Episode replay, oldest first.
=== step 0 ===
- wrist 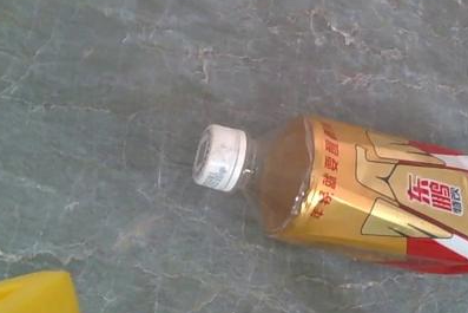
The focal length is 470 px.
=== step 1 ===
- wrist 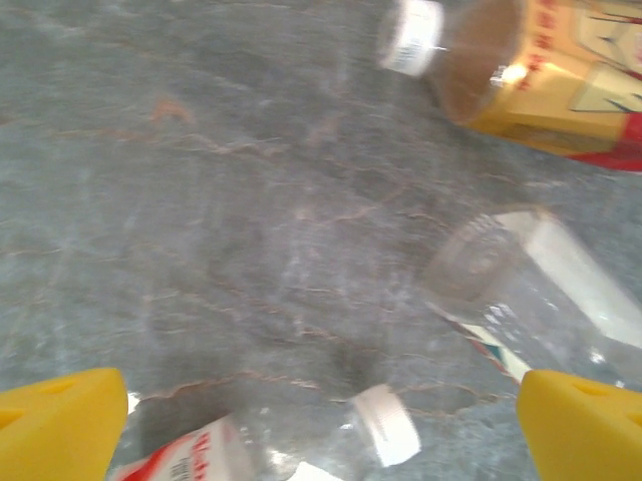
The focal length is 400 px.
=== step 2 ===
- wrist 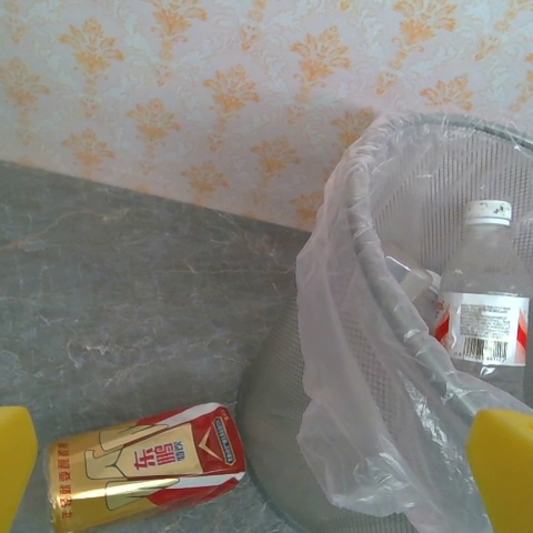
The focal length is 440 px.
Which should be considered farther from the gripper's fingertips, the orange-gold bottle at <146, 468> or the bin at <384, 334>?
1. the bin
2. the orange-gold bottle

2.

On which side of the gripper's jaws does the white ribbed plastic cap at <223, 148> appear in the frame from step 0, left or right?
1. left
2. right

1.

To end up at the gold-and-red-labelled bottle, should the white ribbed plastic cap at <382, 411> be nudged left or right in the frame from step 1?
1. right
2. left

1.

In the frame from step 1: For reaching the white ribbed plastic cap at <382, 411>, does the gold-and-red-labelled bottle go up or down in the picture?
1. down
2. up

1.

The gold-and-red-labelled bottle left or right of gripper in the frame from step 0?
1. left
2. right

2.

